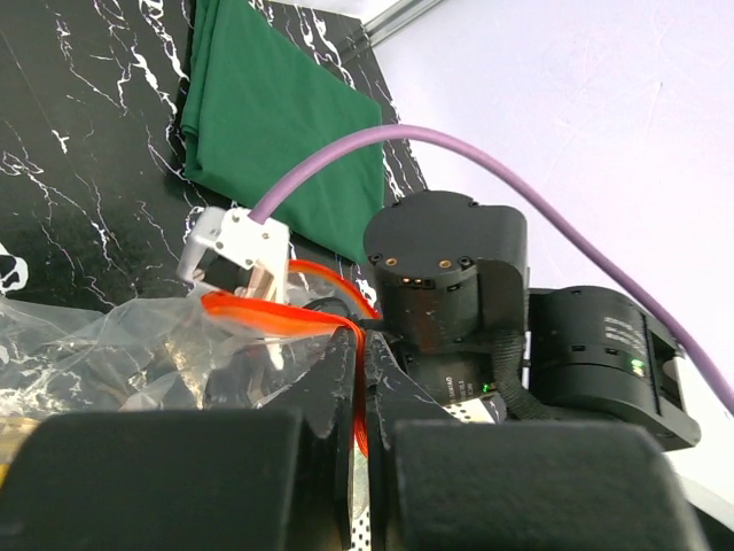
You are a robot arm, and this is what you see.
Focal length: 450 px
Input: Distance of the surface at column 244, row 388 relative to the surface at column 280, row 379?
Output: 1.6 centimetres
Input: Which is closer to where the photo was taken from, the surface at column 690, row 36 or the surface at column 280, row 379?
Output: The surface at column 280, row 379
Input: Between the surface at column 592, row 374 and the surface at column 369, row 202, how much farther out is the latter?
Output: 34.7 centimetres
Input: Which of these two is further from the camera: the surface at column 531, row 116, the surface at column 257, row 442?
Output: The surface at column 531, row 116
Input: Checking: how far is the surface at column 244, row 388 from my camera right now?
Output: 20.5 centimetres
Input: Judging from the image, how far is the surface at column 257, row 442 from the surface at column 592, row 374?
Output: 20.1 centimetres
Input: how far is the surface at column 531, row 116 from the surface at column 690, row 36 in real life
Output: 20.2 centimetres
